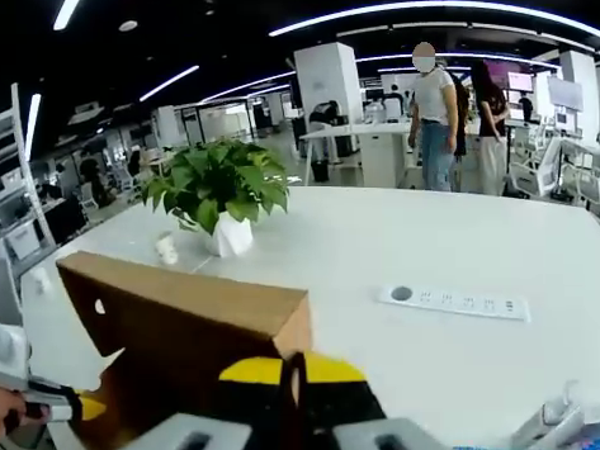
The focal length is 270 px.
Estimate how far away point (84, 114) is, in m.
3.784
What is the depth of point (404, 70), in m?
4.965
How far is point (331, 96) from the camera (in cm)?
496.8
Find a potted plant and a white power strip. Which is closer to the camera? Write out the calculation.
Potted plant: at (217, 186), depth ≈ 58.8 cm
White power strip: at (513, 308), depth ≈ 33.4 cm
Depths: 33.4 < 58.8
Closer to the camera: white power strip
